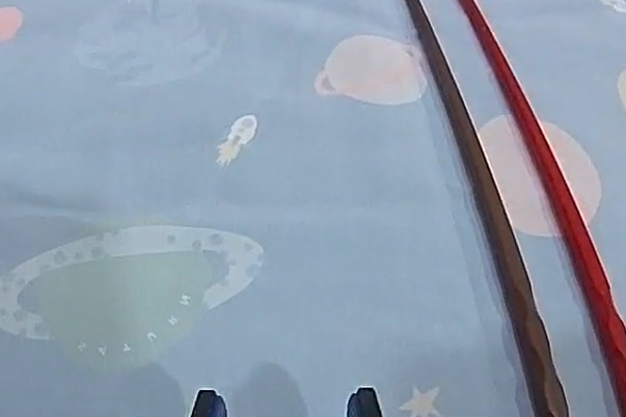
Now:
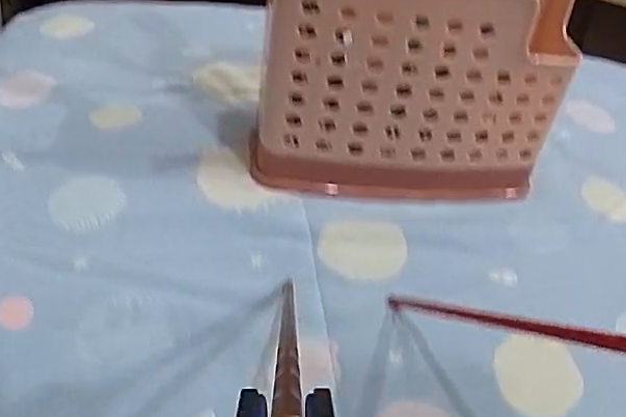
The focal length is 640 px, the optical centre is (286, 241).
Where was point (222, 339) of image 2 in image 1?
[269, 37]
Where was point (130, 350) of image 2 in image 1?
[144, 51]
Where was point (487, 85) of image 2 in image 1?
out of view
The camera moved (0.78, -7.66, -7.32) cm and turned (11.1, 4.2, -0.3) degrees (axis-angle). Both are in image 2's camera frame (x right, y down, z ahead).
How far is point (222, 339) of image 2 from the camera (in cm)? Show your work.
Match in image 1: (269, 37)
Lens distortion: too large to triangulate
Depth by eye ≈ 30.4 cm
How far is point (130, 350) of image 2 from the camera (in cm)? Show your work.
Match in image 1: (144, 51)
Lens distortion: too large to triangulate
Depth by eye ≈ 29.3 cm
